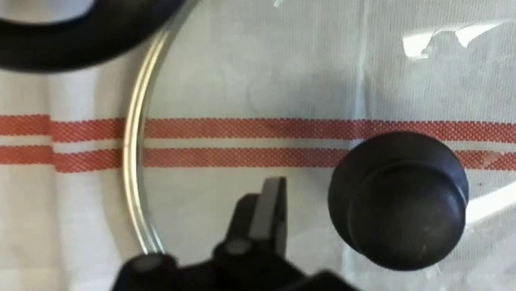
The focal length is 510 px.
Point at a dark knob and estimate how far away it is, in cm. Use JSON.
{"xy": [399, 182], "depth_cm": 18.3}
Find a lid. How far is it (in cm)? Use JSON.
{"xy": [399, 14], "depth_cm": 22.6}
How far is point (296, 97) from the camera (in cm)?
23.4
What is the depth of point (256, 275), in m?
0.106
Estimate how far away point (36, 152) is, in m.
0.235
